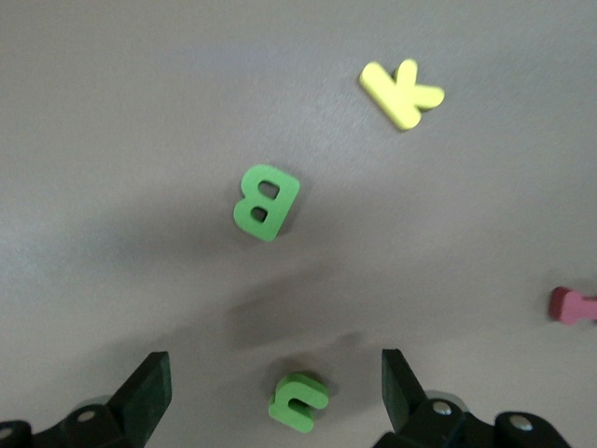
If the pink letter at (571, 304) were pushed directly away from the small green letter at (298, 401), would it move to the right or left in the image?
right
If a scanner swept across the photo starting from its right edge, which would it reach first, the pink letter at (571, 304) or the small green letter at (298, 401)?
the pink letter
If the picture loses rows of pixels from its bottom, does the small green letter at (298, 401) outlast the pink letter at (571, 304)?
no
